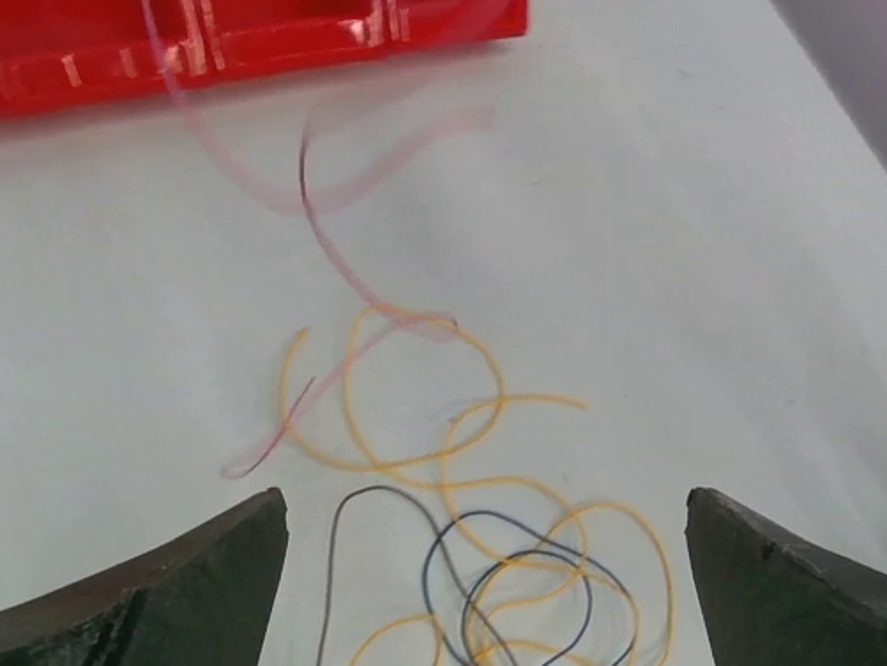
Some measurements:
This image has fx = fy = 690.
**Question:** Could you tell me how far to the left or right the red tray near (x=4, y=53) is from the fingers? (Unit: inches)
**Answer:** 10.1in to the left

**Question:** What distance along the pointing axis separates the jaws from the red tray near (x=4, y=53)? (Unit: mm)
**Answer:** around 301mm

